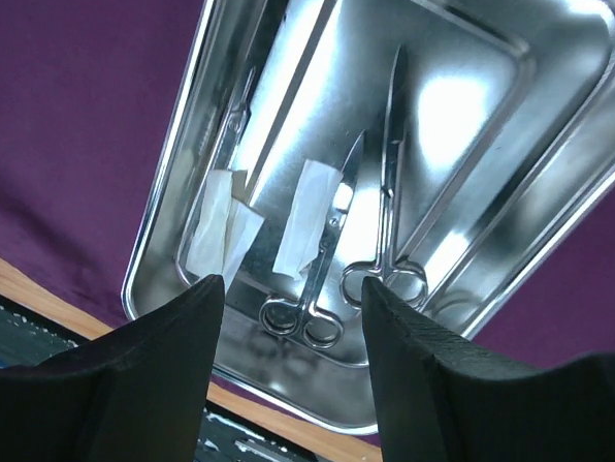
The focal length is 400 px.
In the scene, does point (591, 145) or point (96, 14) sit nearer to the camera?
point (591, 145)

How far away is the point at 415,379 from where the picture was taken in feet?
0.254

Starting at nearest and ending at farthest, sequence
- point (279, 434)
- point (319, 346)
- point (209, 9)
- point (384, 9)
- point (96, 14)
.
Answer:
point (209, 9), point (384, 9), point (96, 14), point (319, 346), point (279, 434)

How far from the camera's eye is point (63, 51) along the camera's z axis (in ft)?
0.663

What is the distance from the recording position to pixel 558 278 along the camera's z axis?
20.5 cm

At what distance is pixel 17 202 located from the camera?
0.243 m

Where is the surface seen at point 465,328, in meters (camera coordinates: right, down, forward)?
(0.072, 0.044, 0.181)

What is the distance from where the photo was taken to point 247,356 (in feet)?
0.790

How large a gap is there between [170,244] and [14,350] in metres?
0.201

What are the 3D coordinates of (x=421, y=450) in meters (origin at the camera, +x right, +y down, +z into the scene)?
(0.021, 0.041, 0.074)

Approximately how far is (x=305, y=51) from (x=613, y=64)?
0.405ft

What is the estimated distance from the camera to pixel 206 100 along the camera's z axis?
0.182m

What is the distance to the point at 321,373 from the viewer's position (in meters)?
0.248

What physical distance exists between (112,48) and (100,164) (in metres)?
0.064

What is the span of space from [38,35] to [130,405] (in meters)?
0.209

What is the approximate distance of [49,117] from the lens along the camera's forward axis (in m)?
0.219

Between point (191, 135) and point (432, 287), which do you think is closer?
point (191, 135)

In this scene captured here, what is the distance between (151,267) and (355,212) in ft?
0.372

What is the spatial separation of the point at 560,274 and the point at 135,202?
235 mm

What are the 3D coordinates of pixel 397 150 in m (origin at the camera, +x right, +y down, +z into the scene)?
(0.043, -0.039, 0.193)

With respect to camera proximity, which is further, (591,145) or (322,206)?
(322,206)

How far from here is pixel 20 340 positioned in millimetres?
313

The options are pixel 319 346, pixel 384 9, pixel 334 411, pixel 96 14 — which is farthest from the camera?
pixel 319 346
